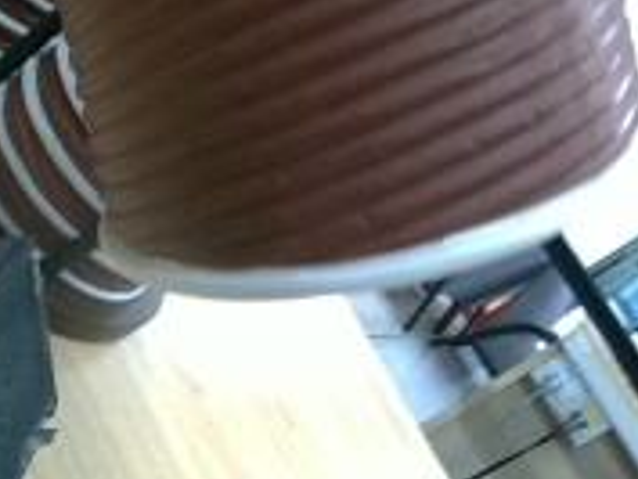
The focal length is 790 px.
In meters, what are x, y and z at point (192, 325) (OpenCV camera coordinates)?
(-0.053, 0.036, 0.338)

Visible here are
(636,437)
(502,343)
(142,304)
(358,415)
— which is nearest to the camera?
(142,304)

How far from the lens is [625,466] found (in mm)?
1501

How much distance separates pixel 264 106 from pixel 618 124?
45mm

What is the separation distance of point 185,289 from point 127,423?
17.4 cm

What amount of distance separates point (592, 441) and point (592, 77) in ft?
5.182

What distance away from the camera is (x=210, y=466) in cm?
28.8

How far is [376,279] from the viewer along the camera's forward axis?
0.091 meters

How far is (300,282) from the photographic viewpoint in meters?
0.093

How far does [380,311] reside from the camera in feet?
10.878

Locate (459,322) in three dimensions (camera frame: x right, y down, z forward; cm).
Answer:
(69.4, 40.4, 381.4)

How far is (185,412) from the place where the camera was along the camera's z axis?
296mm

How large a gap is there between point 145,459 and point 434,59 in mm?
208

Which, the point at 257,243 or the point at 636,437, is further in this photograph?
the point at 636,437

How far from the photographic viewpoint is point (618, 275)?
4.529 m

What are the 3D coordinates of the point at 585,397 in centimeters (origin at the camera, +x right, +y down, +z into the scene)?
(53.2, 31.5, 153.1)

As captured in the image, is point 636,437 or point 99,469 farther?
point 636,437

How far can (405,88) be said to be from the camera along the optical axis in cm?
8.5

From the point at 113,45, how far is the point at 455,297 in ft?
12.136

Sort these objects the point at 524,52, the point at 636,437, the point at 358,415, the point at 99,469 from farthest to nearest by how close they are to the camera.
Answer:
1. the point at 636,437
2. the point at 358,415
3. the point at 99,469
4. the point at 524,52

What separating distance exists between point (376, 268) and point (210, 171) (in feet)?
0.074

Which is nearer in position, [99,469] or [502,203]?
[502,203]

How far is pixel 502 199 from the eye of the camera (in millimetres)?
90
